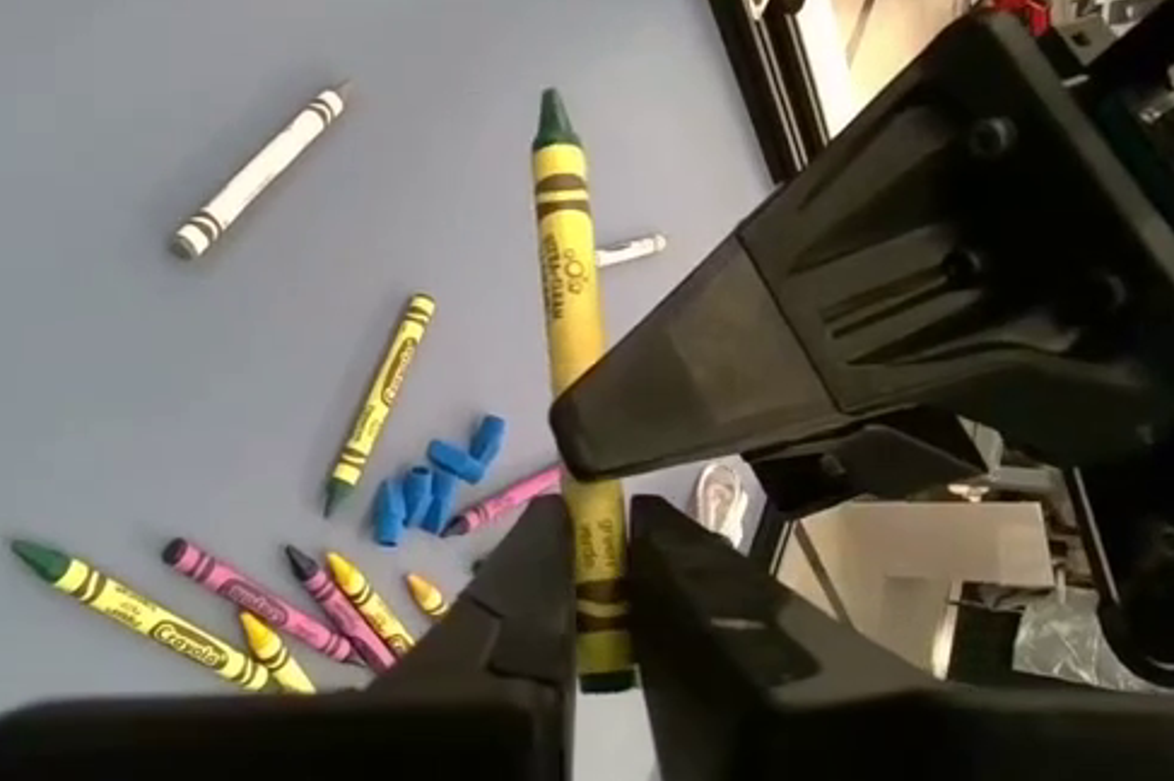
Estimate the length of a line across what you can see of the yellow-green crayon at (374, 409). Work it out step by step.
True size ≈ 9.0 cm
Opposite edges: (327, 515), (426, 297)
Size in the image = sqrt((426 - 327)^2 + (515 - 297)^2) = 239 px
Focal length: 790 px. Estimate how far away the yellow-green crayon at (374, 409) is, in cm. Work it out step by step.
Distance from the camera = focal length * true size / size in the image = 790 * 9.0 / 239 = 29.7 cm
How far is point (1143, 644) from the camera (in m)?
0.14
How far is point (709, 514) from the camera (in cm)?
47.3
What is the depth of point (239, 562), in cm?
25.3
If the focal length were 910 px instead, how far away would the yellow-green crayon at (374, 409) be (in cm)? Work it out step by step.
Distance from the camera = focal length * true size / size in the image = 910 * 9.0 / 239 = 34.3 cm
